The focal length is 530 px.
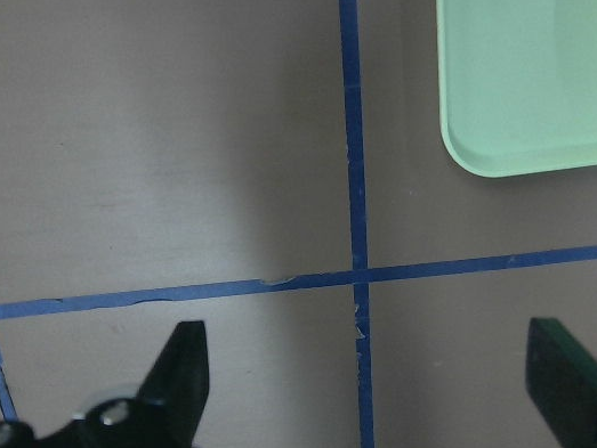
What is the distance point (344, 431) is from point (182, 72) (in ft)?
0.882

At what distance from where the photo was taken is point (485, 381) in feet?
1.241

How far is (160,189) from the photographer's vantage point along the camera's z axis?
321mm

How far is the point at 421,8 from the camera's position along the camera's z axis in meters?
0.289

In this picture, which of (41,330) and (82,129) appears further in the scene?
(41,330)

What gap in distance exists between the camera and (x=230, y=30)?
29.0cm

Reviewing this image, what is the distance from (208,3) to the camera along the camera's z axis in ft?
0.935

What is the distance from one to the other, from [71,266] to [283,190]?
0.138m

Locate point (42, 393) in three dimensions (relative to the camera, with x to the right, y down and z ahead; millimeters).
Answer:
(-169, 112, 367)

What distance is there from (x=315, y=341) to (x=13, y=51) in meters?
0.248

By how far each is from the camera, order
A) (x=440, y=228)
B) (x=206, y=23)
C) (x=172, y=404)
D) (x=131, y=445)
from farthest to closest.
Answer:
(x=440, y=228) > (x=206, y=23) > (x=172, y=404) > (x=131, y=445)

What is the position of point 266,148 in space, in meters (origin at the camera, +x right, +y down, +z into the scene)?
(-0.019, -0.044, 0.314)

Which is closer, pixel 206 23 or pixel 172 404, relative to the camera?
pixel 172 404

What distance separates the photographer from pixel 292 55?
0.296 metres

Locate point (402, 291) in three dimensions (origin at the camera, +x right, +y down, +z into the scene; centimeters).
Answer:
(6.8, 4.4, 35.0)

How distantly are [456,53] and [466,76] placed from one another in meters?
0.015

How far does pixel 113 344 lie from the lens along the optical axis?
0.356 m

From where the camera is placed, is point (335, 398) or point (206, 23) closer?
point (206, 23)

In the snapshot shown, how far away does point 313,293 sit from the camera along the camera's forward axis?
0.349m

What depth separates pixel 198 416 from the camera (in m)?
0.138

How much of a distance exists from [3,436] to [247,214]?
23.6cm

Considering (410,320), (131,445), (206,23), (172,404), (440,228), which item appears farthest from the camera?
(410,320)

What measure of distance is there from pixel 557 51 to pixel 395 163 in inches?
4.47
